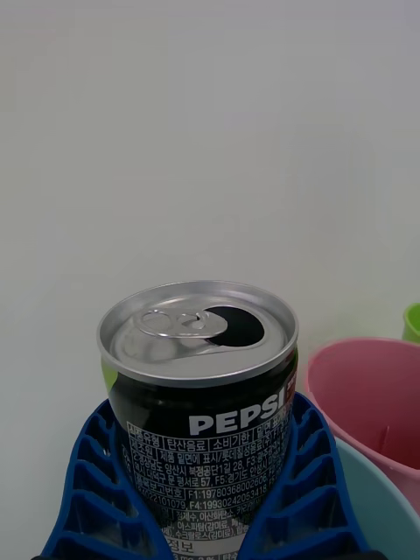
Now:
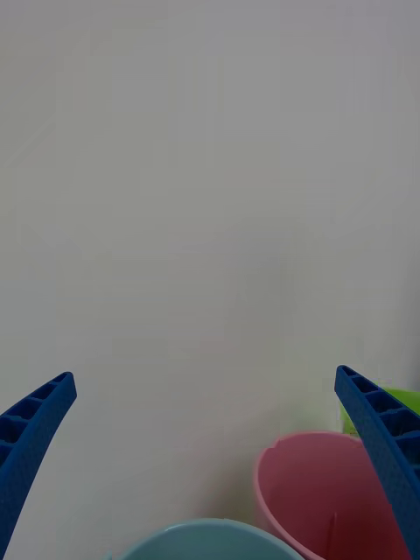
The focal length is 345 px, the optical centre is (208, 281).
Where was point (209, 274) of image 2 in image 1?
[254, 138]
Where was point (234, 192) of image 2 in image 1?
[289, 26]
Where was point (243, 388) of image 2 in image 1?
[290, 286]
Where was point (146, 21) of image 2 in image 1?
out of view
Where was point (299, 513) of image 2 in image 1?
[347, 419]
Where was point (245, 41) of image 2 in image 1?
out of view
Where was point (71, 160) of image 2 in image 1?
out of view
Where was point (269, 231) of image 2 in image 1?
[331, 90]
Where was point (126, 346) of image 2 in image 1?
[153, 218]
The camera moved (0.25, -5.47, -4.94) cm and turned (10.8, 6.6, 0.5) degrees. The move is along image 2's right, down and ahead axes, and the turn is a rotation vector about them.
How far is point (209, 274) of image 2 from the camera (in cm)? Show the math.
Same point in image 1: (254, 138)
Lens distortion: small
Without the rotation = (254, 138) rotated by (-10.8, -6.6, -0.5) degrees = (212, 210)
Disparity in y = 210 - 274 = -64 px
Pixels from centre = 210 - 281 = -71 px
Depth = (focal length * move down - pixels from centre * move ahead) / disparity = (345 * (-5.47) - (-71) * (-4.94)) / (-64) = (-1887.15 - 350.74) / (-64) = -2237.89 / (-64) = 35.0 cm
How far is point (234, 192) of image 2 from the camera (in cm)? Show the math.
Same point in image 1: (289, 26)
Lens distortion: small
Without the rotation = (289, 26) rotated by (-10.8, -6.6, -0.5) degrees = (240, 118)
Disparity in y = 118 - 192 = -74 px
Pixels from centre = 118 - 281 = -163 px
Depth = (focal length * move down - pixels from centre * move ahead) / disparity = (345 * (-5.47) - (-163) * (-4.94)) / (-74) = (-1887.15 - 805.22) / (-74) = -2692.37 / (-74) = 36.4 cm
